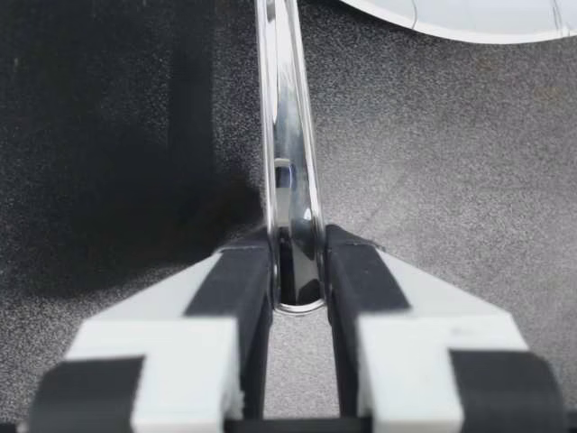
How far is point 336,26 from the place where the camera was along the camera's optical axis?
0.481ft

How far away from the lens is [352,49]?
14.9cm

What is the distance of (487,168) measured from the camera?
16.8 cm

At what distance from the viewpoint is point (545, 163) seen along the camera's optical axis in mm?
173

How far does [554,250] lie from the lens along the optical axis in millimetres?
182

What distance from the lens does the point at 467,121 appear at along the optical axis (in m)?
0.16

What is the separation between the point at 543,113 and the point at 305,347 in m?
0.10

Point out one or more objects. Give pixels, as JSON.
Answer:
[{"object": "fork handle", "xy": [283, 135]}]

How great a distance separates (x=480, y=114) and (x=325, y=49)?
0.162 ft

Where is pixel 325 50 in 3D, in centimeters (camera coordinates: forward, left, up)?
(14.7, -0.5, 4.2)

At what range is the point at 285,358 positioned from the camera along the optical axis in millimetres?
173

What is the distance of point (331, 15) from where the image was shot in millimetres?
145

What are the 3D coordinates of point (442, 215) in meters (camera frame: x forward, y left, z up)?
(0.168, -0.039, 0.000)

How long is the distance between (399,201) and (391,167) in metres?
0.01
